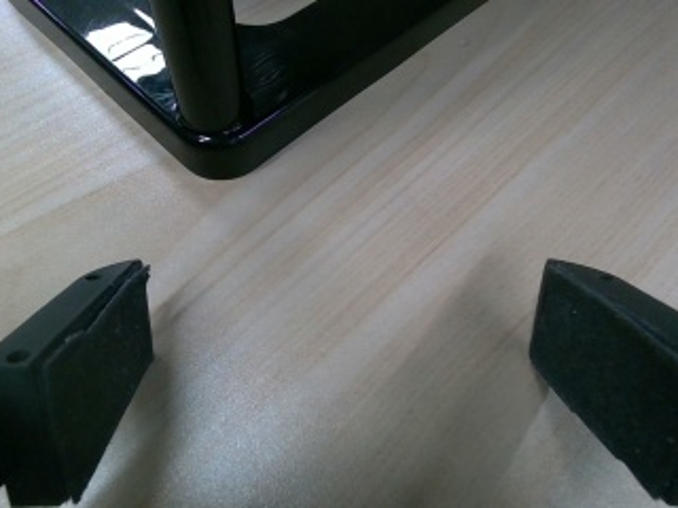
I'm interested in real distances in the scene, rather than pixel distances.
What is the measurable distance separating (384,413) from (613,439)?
4.0cm

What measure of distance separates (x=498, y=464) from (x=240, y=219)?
0.258 feet

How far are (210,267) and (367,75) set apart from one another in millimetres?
74

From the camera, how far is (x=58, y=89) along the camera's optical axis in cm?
12.9

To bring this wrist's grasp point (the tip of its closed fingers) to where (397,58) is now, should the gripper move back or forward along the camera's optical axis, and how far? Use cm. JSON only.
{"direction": "forward", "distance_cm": 2.9}

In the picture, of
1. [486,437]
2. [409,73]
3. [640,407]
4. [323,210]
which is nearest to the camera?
[640,407]

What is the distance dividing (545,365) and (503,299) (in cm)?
2.1

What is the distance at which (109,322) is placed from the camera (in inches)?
2.67

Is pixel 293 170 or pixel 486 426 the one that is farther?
pixel 293 170

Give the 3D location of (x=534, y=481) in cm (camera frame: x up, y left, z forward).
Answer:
(-4.5, -3.8, 9.3)

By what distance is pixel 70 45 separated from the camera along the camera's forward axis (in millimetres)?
129

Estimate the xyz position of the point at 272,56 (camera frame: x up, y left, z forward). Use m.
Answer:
(0.055, 0.019, 0.127)

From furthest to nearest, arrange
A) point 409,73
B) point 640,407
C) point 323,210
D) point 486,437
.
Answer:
1. point 409,73
2. point 323,210
3. point 486,437
4. point 640,407

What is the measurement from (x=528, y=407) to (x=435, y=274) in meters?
0.035

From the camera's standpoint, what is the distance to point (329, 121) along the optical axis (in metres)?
0.132

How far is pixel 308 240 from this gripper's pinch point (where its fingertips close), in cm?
1.3

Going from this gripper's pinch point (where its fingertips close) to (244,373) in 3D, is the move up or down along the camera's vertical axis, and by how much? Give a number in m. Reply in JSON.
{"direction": "down", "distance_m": 0.018}

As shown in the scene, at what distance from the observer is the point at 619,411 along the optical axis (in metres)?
0.074

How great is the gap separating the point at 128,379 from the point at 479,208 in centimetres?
9.2

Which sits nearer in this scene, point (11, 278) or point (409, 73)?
point (11, 278)

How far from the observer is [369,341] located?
0.339ft

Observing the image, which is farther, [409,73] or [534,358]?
[409,73]

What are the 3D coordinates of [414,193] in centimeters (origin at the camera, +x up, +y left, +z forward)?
(1.6, -1.9, 12.3)

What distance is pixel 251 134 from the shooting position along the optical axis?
0.373 feet

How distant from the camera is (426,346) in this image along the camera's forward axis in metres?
0.104

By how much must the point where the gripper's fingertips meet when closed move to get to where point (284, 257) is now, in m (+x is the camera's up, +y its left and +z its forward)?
(0.007, 0.012, -0.003)

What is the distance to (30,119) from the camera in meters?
0.124
